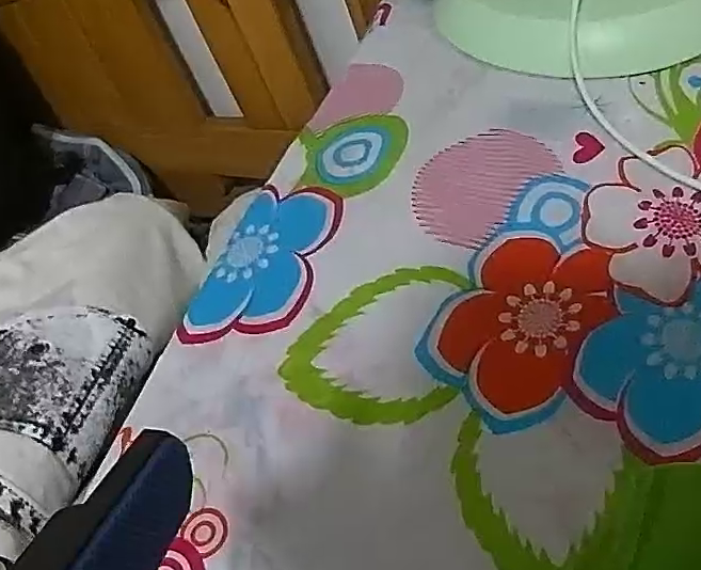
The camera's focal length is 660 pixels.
- the spot at pixel (650, 339) observed depth: 19 centimeters
- front-most of the spot at pixel (303, 355), the spot at pixel (602, 465): the spot at pixel (602, 465)
- farther target (the spot at pixel (67, 196), the spot at pixel (3, 547)): the spot at pixel (67, 196)
